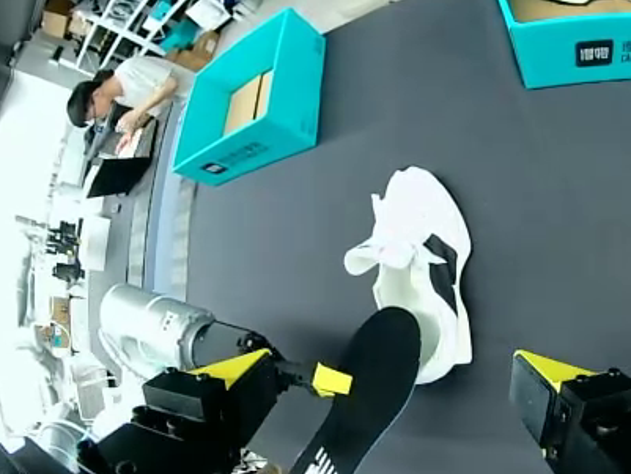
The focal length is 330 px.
- depth order the surface at (153,277) vs the surface at (249,284) - farther: The surface at (153,277).
- the surface at (400,334) depth (from camera): 35 centimetres.
- distance camera to the surface at (546,389): 6 centimetres.
- the surface at (249,284) distance from the surface at (400,334): 43 centimetres.
- distance camera to the surface at (307,191): 63 centimetres.
- camera range gap the surface at (282,422) over the surface at (447,315): 24 centimetres.
- distance between the surface at (447,315) and the surface at (546,389): 31 centimetres.
